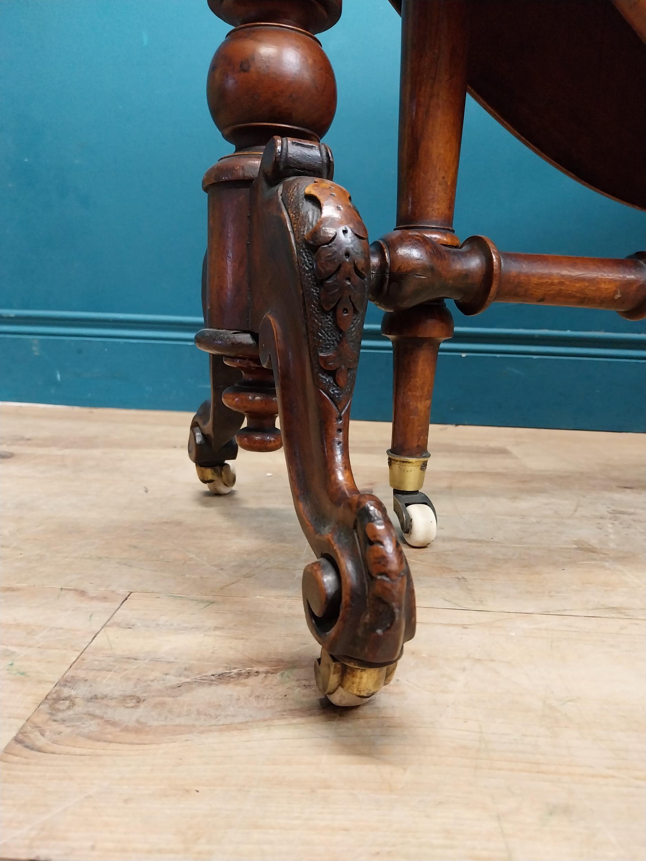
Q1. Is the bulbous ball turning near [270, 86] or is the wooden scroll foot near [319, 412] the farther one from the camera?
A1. The bulbous ball turning

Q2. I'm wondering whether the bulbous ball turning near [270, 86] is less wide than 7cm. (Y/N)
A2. N

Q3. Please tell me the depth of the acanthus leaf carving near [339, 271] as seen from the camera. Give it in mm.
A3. 547mm

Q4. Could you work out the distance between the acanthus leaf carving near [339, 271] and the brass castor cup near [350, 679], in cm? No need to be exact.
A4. 24cm

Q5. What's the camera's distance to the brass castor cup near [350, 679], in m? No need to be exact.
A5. 0.50m

